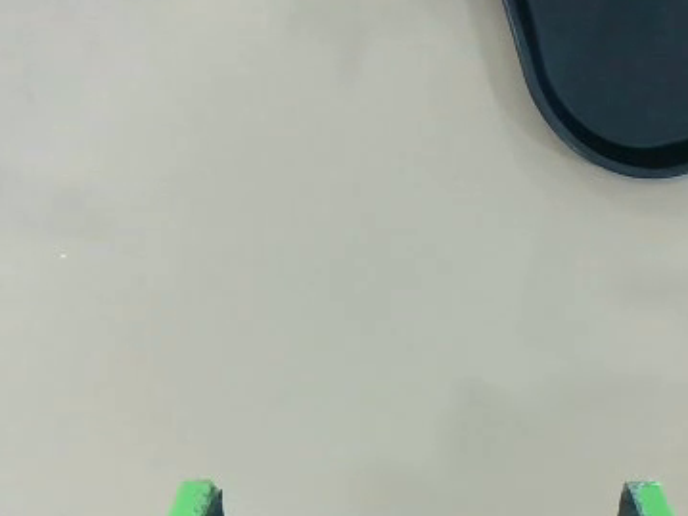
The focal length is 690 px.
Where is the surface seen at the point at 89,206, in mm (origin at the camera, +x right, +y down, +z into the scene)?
(-118, -26, 309)

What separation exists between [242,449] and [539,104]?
20.9cm

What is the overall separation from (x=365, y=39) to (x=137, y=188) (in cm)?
12.1

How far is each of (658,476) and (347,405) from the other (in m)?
0.168

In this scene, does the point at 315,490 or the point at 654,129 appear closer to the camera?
the point at 654,129

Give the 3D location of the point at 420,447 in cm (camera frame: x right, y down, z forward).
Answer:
(3.6, 9.0, 32.0)

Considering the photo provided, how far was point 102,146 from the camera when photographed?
0.306 m

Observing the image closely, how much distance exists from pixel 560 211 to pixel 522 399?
9.1 centimetres

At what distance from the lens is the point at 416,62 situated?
0.989ft

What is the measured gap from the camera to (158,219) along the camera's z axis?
1.015 ft

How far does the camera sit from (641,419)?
31.9 cm

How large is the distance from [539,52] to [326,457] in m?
0.211

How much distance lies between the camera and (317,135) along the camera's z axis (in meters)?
0.305

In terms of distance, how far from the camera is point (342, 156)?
30.6 cm

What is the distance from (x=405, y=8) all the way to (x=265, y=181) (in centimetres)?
9.9

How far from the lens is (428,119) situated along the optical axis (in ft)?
0.998

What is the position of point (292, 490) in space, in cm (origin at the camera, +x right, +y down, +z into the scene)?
(-2.7, 11.1, 32.3)

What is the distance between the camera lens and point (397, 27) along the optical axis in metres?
0.300

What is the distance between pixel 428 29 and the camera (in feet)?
0.983
